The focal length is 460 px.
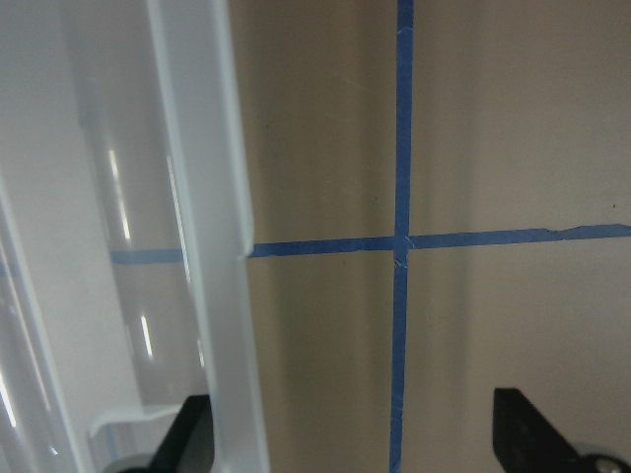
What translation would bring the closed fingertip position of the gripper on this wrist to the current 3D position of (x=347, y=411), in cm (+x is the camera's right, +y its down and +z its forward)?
(1.2, 8.0, 20.2)

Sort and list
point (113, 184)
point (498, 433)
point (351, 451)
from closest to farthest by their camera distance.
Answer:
point (498, 433) < point (113, 184) < point (351, 451)

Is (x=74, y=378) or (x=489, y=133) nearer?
(x=489, y=133)

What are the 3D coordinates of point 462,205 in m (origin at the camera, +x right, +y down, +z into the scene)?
(0.099, -0.021, 0.313)

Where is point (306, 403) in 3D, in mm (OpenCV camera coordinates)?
(-9, 130, 357)

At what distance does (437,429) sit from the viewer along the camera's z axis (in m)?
0.37

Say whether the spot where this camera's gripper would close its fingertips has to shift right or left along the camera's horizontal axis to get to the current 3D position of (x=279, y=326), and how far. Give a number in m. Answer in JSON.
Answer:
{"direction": "left", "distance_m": 0.039}

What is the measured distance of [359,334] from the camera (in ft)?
1.12

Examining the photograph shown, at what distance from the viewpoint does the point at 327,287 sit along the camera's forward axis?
0.33 meters

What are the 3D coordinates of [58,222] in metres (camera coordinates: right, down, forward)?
(-0.169, -0.009, 0.298)

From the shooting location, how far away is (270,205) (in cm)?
30.5

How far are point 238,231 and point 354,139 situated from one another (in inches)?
3.86

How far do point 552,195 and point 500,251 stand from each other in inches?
2.02

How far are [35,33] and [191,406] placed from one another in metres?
0.24

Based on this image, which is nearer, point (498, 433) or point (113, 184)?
point (498, 433)

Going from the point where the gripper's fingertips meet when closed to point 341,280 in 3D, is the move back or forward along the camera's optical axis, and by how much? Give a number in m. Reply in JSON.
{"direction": "forward", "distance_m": 0.165}

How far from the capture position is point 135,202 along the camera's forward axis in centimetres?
29.8

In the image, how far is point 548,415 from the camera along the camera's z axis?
0.38 metres

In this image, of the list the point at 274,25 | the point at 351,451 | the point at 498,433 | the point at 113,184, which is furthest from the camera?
the point at 351,451

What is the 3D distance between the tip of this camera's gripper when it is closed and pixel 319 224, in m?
0.17

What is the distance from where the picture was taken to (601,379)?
0.37 metres

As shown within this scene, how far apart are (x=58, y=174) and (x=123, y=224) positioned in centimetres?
4.9

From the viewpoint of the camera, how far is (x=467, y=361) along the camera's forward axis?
1.159 ft

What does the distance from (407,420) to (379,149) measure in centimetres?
21.9

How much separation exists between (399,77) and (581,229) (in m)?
0.17

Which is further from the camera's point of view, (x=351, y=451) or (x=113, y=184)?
(x=351, y=451)

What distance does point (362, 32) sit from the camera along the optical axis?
274 millimetres
